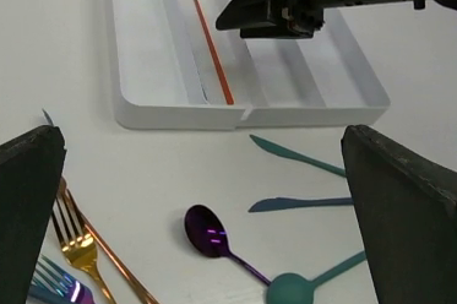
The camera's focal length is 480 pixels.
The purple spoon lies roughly 30.9 cm from the fingertips.
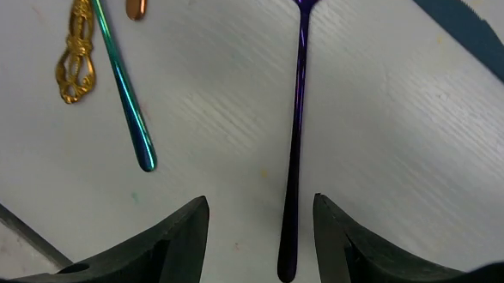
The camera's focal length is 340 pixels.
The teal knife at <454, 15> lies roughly 12.9 cm from the fingertips.
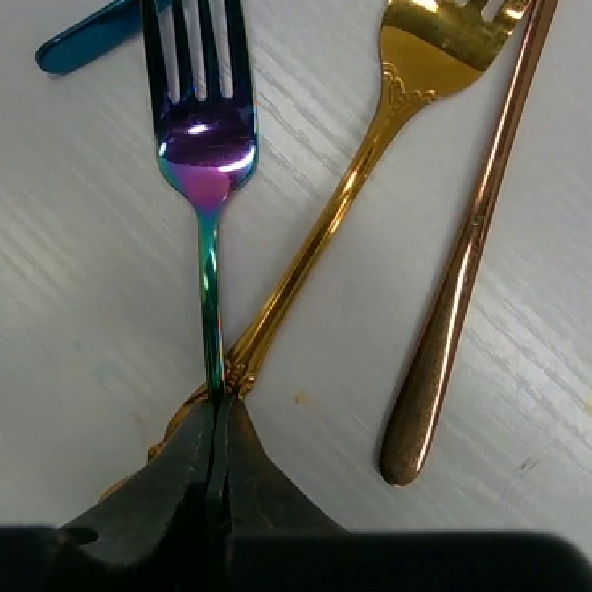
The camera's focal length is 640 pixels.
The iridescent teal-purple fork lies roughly 6.5 cm from the fingertips.
